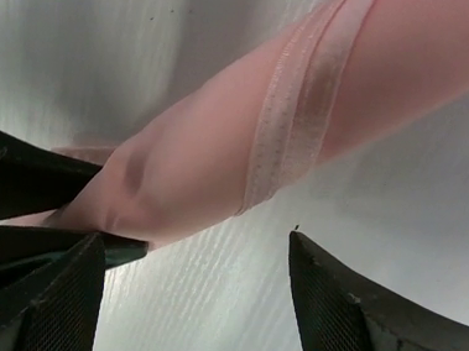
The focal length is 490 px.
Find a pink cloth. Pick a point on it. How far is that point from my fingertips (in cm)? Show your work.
Where the fingertips would meet: pixel (194, 229), depth ≈ 14.9 cm
Pink cloth: pixel (459, 6), depth ≈ 10.5 cm
Forward = object depth - fingertip depth = 10.5 - 14.9 = -4.4 cm
Right of the fingertips ≈ 5.9 cm
Down from the fingertips ≈ -5.5 cm
Total distance = √(forward² + right² + down²) = √((-4.4)² + 5.9² + (-5.5)²) = 9.2 cm
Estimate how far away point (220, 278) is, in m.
0.204
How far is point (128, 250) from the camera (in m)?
0.164
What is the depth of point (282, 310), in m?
0.200
